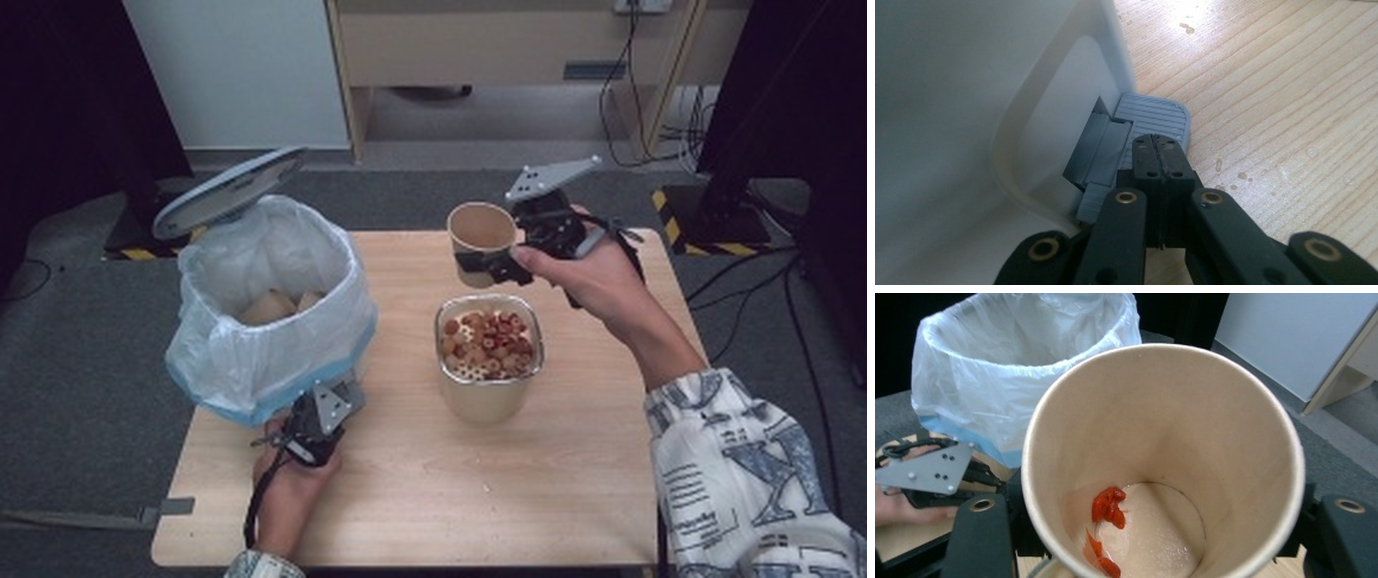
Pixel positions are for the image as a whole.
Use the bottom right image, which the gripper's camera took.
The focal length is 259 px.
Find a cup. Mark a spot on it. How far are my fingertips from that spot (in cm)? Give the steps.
Where the fingertips would meet: pixel (1145, 450), depth ≈ 11.2 cm
Cup: pixel (1160, 465), depth ≈ 16.0 cm
Ahead = object depth − fingertip depth = 16.0 − 11.2 = 4.8 cm
Right of the fingertips ≈ 1.2 cm
Down from the fingertips ≈ 1.2 cm
Distance = √(ahead² + right² + down²) = √(4.8² + 1.2² + 1.2²) = 5.1 cm
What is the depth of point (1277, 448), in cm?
7.5
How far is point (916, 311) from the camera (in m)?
1.057
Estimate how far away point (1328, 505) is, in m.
0.064
